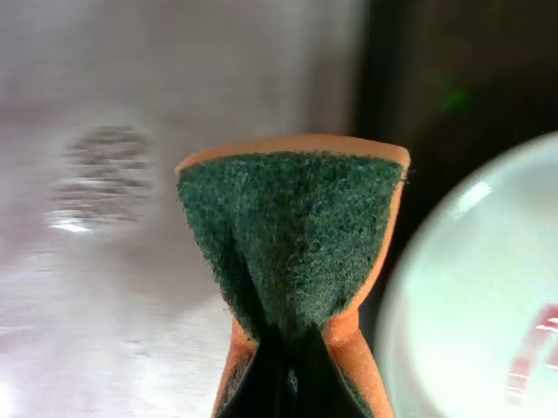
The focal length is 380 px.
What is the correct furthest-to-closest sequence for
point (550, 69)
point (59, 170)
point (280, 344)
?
point (550, 69), point (59, 170), point (280, 344)

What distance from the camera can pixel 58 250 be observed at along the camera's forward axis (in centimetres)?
13.6

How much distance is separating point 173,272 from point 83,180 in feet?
0.147

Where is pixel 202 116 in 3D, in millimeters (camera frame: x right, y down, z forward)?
(-26, -32, 134)

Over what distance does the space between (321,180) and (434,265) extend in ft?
0.282

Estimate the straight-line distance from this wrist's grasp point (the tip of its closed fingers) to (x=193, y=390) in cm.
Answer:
8.1

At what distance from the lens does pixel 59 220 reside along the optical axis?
13.4 centimetres

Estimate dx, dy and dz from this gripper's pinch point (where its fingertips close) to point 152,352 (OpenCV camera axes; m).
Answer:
(-0.052, 0.022, 0.053)

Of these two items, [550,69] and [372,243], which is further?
[550,69]

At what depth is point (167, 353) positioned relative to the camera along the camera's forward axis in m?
0.150

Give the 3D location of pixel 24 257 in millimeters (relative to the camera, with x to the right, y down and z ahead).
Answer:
(-88, 17, 135)

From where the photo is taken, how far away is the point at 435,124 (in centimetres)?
14.8

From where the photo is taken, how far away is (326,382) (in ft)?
0.210

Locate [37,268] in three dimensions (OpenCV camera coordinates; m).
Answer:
(-0.085, 0.021, 0.136)

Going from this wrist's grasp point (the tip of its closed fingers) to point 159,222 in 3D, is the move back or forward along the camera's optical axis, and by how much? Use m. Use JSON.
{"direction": "forward", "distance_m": 0.043}

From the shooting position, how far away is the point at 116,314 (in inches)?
5.64

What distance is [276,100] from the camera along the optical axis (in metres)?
0.135

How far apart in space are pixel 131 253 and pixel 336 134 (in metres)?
0.087

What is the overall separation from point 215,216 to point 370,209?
0.038 metres

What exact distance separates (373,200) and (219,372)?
0.342 ft

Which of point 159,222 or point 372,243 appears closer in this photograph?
point 372,243

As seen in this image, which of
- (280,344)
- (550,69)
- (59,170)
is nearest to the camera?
(280,344)

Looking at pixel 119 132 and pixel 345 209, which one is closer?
pixel 345 209

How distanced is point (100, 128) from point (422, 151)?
0.119 metres

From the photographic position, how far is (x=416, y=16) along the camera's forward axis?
0.453 feet

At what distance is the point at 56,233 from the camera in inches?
5.31

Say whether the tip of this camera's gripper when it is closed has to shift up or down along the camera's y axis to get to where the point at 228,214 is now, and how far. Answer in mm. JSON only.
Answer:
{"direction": "up", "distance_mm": 33}
